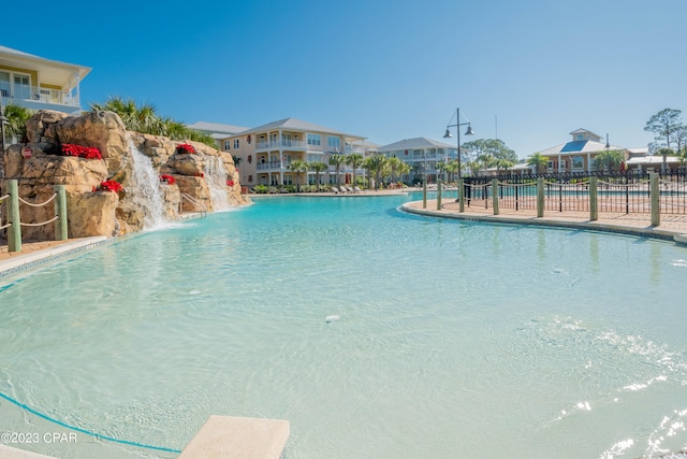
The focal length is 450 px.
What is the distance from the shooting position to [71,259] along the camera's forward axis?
10.9 meters

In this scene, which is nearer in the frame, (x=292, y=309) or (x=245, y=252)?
(x=292, y=309)

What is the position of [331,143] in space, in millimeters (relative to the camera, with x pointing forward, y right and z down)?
(64500, -1780, -12381)

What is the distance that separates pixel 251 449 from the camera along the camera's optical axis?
235cm

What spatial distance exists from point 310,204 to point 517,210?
17190 mm

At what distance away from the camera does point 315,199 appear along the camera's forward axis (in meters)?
41.9

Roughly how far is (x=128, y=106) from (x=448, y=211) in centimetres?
2144

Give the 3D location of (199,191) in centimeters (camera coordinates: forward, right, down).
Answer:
(2688, -867, -226)

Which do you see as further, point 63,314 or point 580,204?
point 580,204

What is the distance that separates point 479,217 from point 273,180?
46657mm

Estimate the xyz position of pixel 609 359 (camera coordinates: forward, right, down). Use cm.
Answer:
(426, 253, 124)

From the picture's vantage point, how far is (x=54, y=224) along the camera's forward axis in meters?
13.1

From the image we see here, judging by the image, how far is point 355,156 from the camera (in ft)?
191

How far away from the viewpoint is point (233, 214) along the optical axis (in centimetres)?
2578

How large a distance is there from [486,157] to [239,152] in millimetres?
42604

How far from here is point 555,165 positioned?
69.6 metres

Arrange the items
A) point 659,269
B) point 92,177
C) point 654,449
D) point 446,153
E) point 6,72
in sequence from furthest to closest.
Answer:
point 446,153, point 6,72, point 92,177, point 659,269, point 654,449

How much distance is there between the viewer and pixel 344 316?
5887mm

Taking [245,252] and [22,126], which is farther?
[22,126]

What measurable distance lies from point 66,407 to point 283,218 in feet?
59.9

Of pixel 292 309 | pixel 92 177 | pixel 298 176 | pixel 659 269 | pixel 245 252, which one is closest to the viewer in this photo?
pixel 292 309

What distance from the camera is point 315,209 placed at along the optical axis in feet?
94.3

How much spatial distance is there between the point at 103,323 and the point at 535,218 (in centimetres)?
1377
